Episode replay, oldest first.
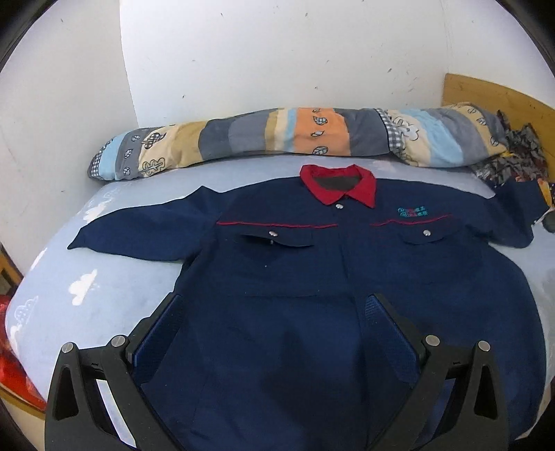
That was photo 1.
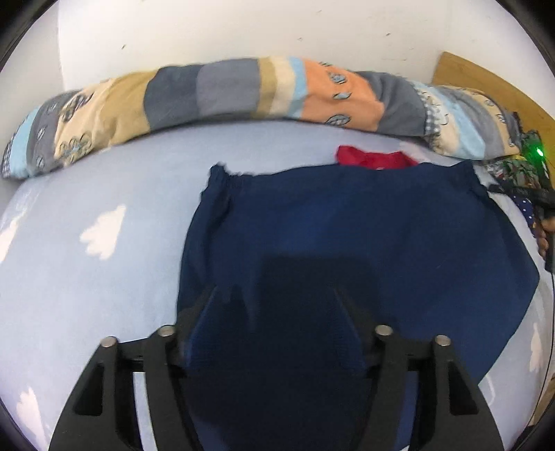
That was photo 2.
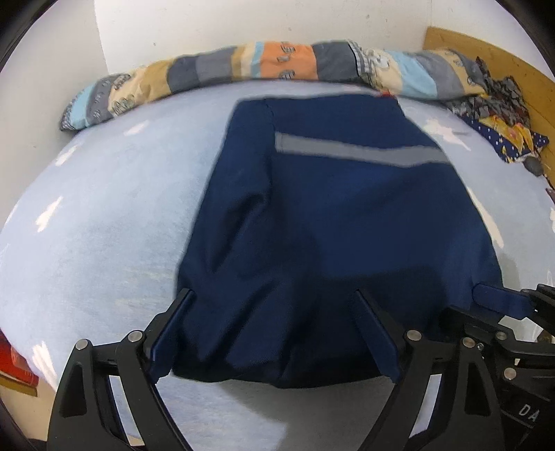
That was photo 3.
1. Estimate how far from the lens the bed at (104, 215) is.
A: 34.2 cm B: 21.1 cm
B
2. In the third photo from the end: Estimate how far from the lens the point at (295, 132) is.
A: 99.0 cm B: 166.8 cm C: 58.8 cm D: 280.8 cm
C
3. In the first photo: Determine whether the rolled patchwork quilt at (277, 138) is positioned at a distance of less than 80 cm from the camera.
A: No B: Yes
B
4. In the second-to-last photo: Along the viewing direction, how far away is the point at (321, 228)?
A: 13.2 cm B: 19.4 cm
B
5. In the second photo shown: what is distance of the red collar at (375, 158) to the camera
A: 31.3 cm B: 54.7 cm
A
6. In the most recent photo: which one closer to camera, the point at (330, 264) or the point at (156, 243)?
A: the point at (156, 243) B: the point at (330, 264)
B
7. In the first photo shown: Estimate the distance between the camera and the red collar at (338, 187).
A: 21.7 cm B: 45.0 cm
B
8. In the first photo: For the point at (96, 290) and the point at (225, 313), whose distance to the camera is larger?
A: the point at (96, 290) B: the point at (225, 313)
A
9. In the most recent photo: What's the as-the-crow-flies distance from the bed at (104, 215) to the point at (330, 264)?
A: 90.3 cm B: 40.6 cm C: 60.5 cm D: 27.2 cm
D
